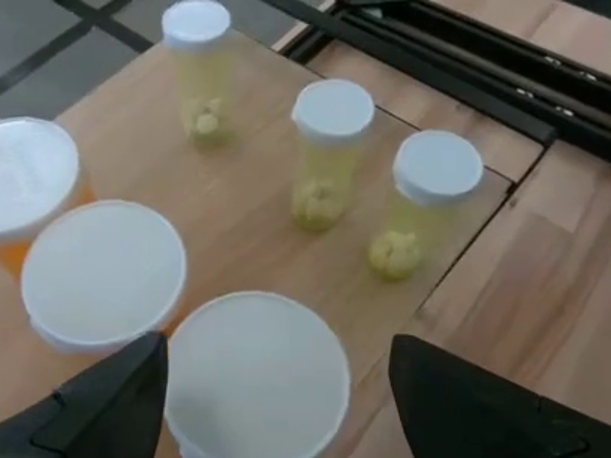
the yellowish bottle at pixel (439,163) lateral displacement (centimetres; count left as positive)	-5.0
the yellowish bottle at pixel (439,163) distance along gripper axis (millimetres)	56
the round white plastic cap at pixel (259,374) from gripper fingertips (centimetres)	0.8
